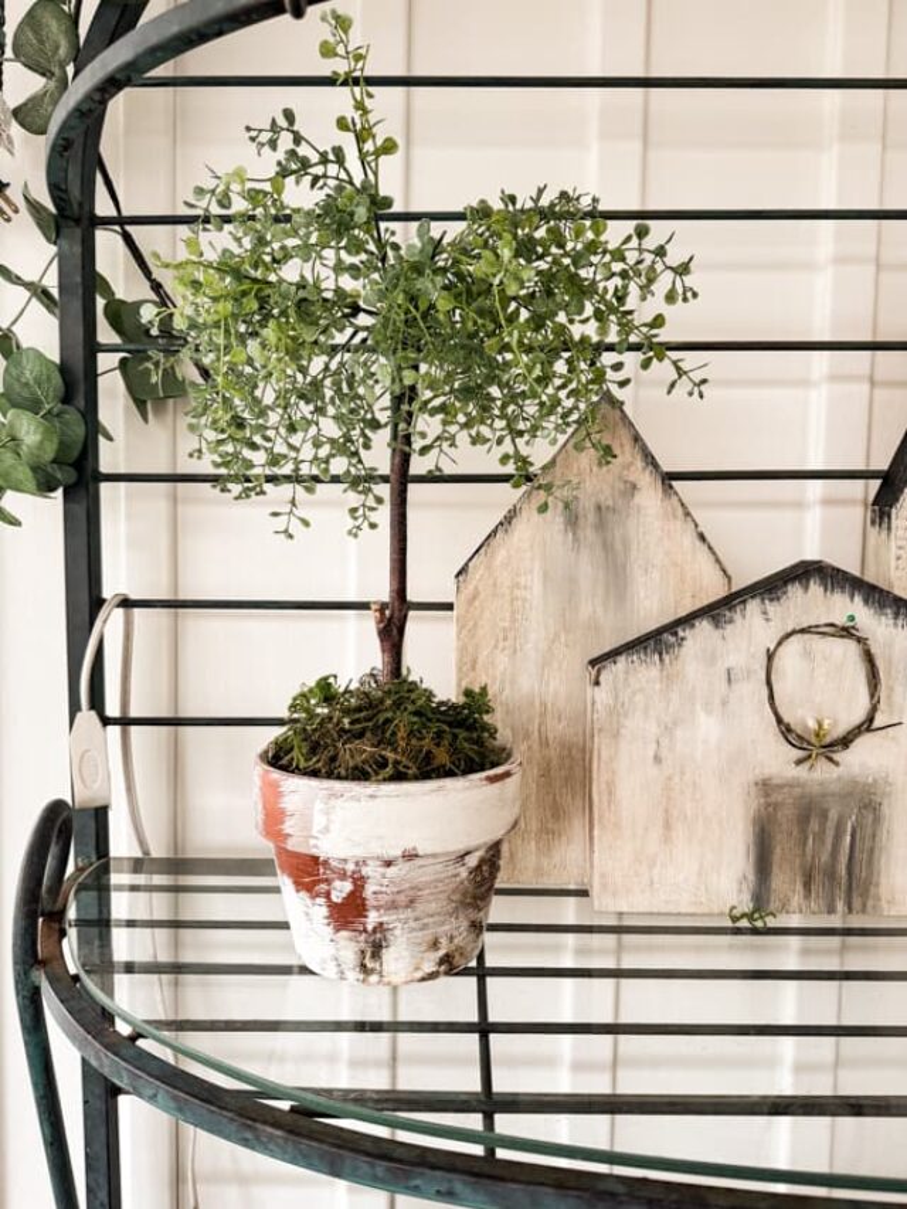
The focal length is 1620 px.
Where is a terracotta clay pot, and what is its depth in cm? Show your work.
Pixel: (386, 868)
Edges: (278, 868), (496, 868)
Apparent size = 496 - 278 = 218 px
Real size ≈ 10.4 cm
Depth = focal length · real size / apparent size = 1620 · 10.4 / 218 = 77.3 cm
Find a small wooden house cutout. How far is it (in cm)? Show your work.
Pixel: (571, 621)
Edges: (508, 880), (622, 413)
Apparent size = √((622 - 508)² + (880 - 413)²) = 481 px
Real size ≈ 26.6 cm
Depth = focal length · real size / apparent size = 1620 · 26.6 / 481 = 89.6 cm
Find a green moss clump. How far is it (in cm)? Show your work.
Pixel: (386, 732)
Edges: (281, 732), (496, 734)
Apparent size = √((496 - 281)² + (734 - 732)²) = 215 px
Real size ≈ 10.6 cm
Depth = focal length · real size / apparent size = 1620 · 10.6 / 215 = 79.9 cm
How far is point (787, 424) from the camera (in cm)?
96.4
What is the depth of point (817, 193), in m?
0.950
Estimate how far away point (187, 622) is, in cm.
98.8
